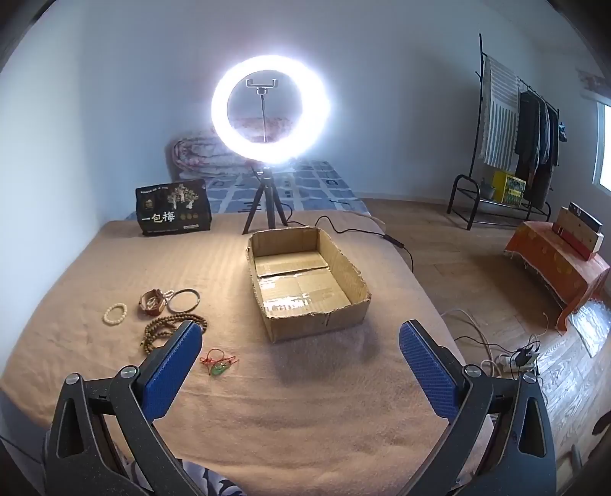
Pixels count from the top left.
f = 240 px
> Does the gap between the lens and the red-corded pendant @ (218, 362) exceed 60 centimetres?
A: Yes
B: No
B
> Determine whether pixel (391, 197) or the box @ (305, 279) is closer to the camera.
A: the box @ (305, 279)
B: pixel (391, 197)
A
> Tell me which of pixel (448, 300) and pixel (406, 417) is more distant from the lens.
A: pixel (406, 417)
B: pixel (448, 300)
B
